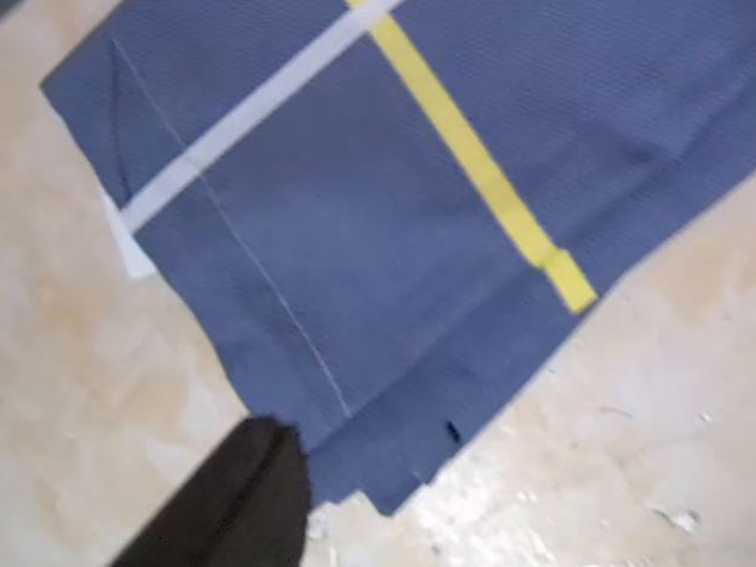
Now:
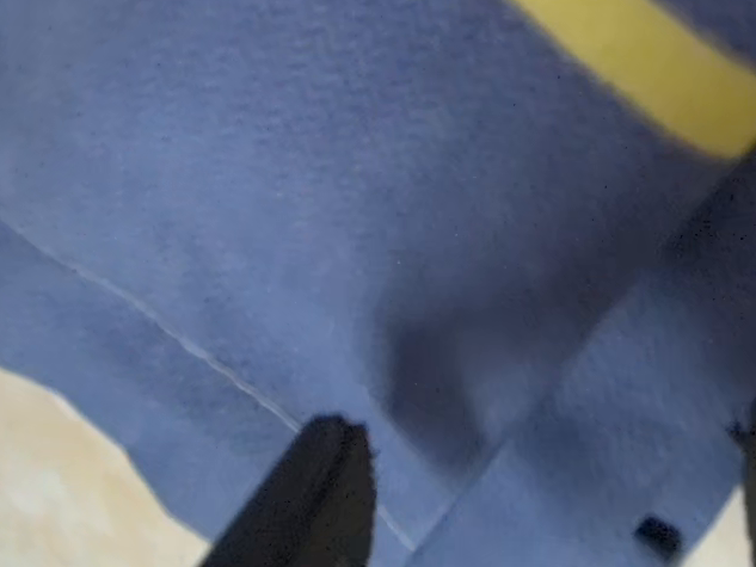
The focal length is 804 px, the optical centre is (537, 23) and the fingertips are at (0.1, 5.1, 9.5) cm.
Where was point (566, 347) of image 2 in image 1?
[448, 331]
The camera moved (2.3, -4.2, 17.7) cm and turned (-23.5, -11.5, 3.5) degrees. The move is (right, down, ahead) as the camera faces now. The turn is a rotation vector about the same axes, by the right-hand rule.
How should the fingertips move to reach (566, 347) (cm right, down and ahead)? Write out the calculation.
Match in image 1: (448, 331)
Lens distortion: small, but non-square pixels can throw off triangulation
Depth: about 9.4 cm
Right of the camera: about 0.3 cm
Down from the camera: about 3.5 cm
From the fingertips = (right, down, depth) - fingertips = (0.3, 3.5, 9.4) - (0.1, 5.1, 9.5) = (0.2, -1.6, -0.1) cm
Would closing now pinch that exact spot? maybe
